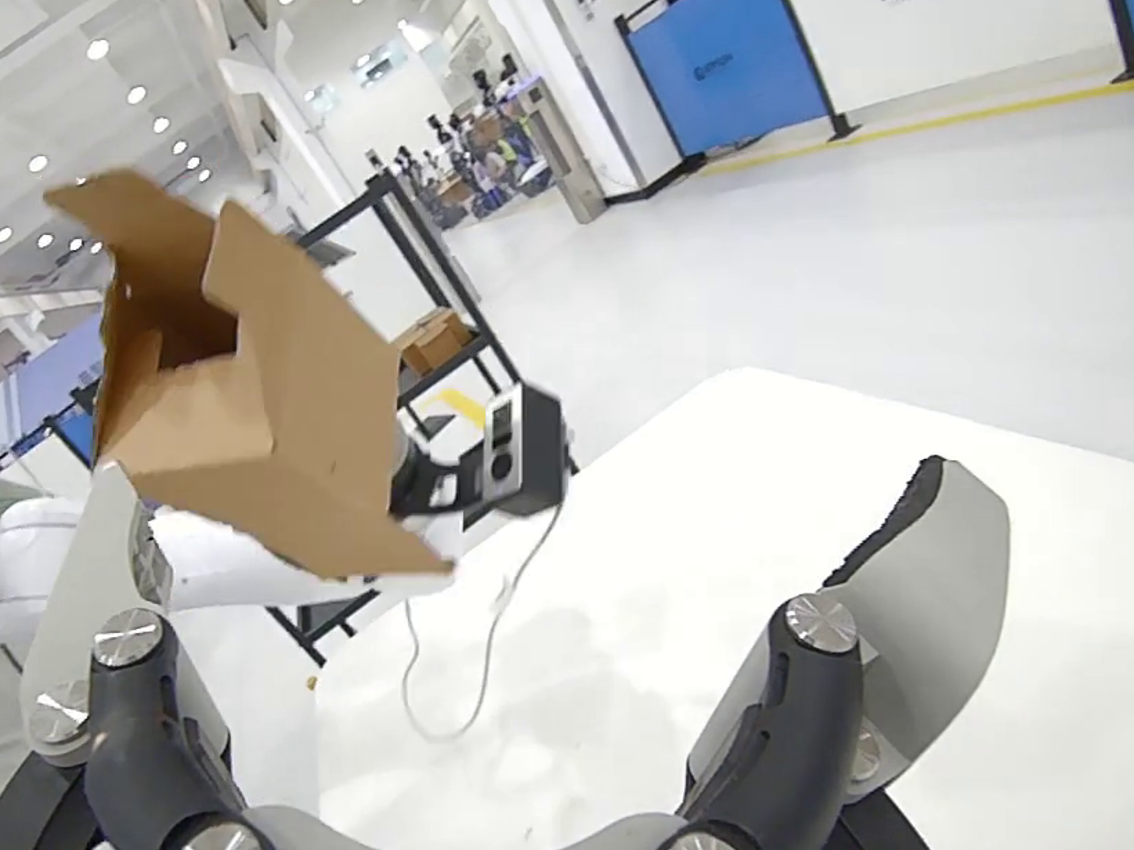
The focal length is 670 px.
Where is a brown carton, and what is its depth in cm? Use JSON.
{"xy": [244, 405], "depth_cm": 21.6}
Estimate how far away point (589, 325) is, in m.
3.282
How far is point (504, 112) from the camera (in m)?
5.073
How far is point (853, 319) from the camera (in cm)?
204.0
